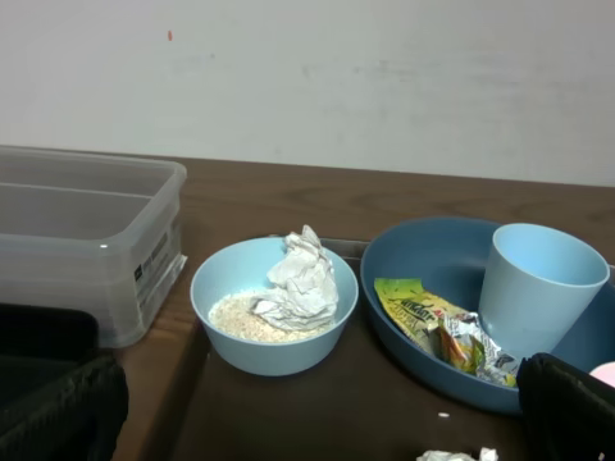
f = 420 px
For this image, is the tub near <36, 243> less than 0.4 m away from the camera?
[A] Yes
[B] No
A
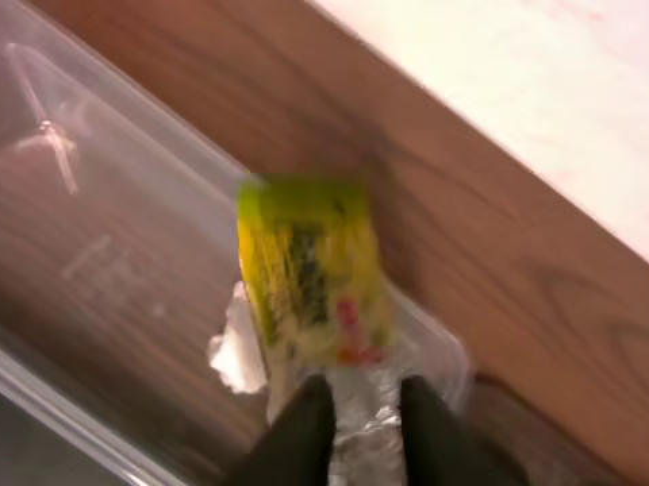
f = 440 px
For this image, is the surface at <219, 46> less than 0.6 m away from the camera?
[A] Yes
[B] No
A
